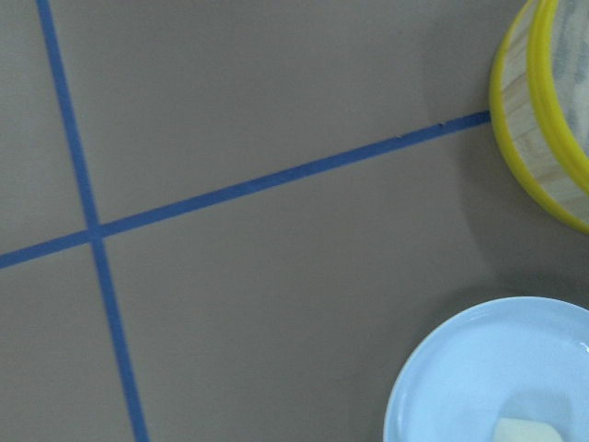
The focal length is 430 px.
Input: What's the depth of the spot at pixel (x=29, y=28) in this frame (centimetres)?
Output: 33.0 centimetres.
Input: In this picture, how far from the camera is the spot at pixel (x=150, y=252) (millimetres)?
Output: 314 millimetres.
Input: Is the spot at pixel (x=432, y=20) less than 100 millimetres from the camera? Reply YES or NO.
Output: NO.
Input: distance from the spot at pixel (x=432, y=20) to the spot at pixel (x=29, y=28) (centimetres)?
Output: 30.9 centimetres.
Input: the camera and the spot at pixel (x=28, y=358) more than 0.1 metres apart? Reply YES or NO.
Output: YES.
